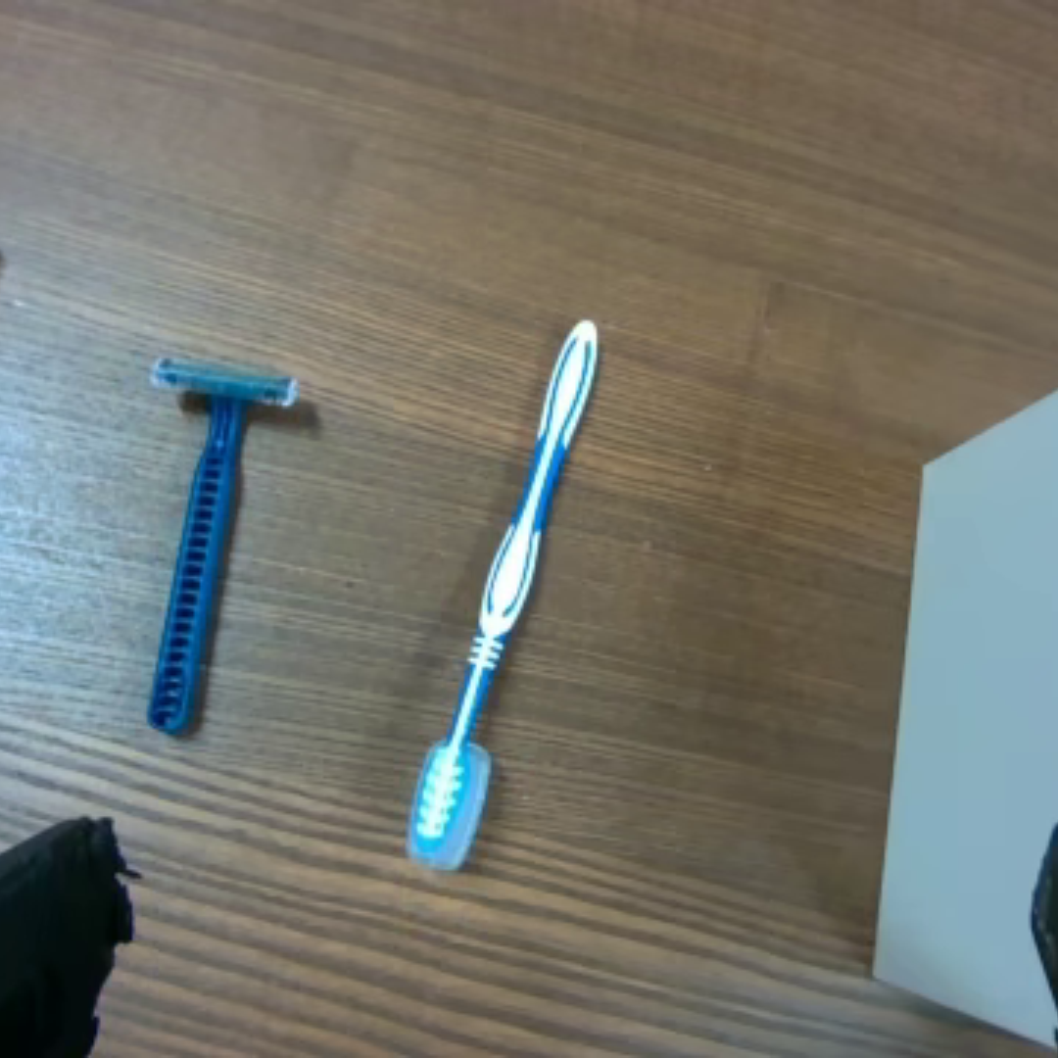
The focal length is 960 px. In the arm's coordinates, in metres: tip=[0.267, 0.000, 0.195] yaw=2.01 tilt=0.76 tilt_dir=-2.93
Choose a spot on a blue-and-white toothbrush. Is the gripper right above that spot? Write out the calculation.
Blue-and-white toothbrush: pixel (454, 780)
Spot straight below the gripper: (439, 824)
Error right in the image ≈ 0.004 m
Error up in the image ≈ 0.013 m
Image right, in the arm's axes = (cos(yaw), sin(yaw)) = (cos(2.01), sin(2.01)) = (-0.425, 0.905)
Image up, in the arm's axes = (-sin(yaw), cos(yaw)) = (-0.905, -0.425)
Move = error right · image right + error up · image up = 0.004 · (-0.425, 0.905) + 0.013 · (-0.905, -0.425) = (-0.013, -0.002) m
New position = tip + move = (0.267, 0.000) + (-0.013, -0.002) = (0.254, -0.002) m
Distance to move = √((-0.013)² + (-0.002)²) = 0.013 m
Lined up (within 0.02 m)? 0.013 < 0.02, so yes
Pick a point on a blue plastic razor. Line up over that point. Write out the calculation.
Blue plastic razor: pixel (239, 392)
Spot straight below the gripper: (439, 824)
Error right in the image ≈ -0.068 m
Error up in the image ≈ 0.128 m
Image right, in the arm's axes = (cos(yaw), sin(yaw)) = (cos(2.01), sin(2.01)) = (-0.425, 0.905)
Image up, in the arm's axes = (-sin(yaw), cos(yaw)) = (-0.905, -0.425)
Move = error right · image right + error up · image up = -0.068 · (-0.425, 0.905) + 0.128 · (-0.905, -0.425) = (-0.087, -0.116) m
New position = tip + move = (0.267, 0.000) + (-0.087, -0.116) = (0.180, -0.116) m
Distance to move = √((-0.087)² + (-0.116)²) = 0.145 m
Lined up to begin with (within 0.02 m)? 0.145 ≥ 0.02, so no
